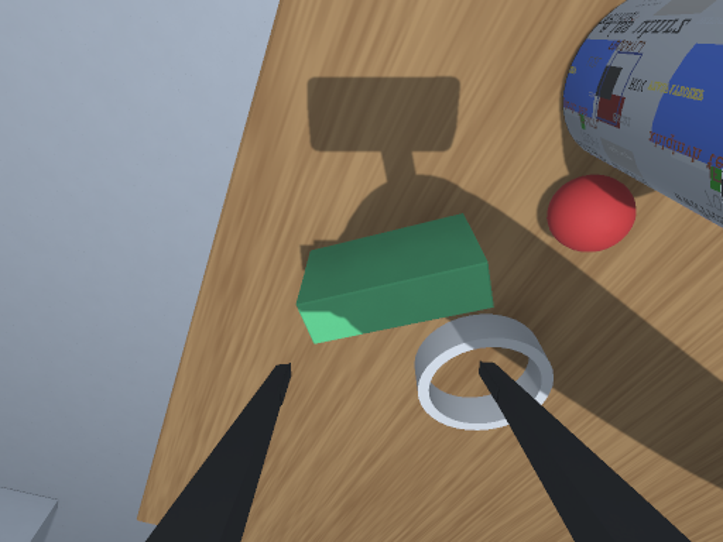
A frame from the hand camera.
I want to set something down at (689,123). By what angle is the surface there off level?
approx. 90°
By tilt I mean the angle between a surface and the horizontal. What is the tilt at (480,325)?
approx. 90°
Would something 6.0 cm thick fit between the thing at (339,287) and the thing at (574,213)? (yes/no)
no
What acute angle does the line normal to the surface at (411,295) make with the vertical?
approx. 0°
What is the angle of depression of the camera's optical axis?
approx. 58°
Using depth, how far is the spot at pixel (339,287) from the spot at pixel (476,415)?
approx. 17.2 cm
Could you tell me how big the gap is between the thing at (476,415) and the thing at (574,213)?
approx. 6.7 cm
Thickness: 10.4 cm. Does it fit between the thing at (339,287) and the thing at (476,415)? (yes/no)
no
